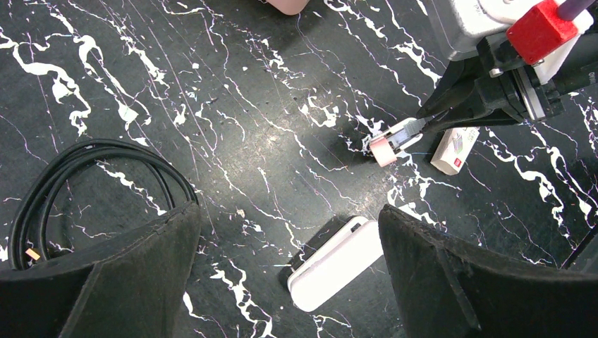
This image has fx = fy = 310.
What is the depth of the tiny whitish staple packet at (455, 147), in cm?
33.1
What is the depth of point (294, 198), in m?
0.310
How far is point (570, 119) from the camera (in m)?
0.380
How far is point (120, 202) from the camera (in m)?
0.281
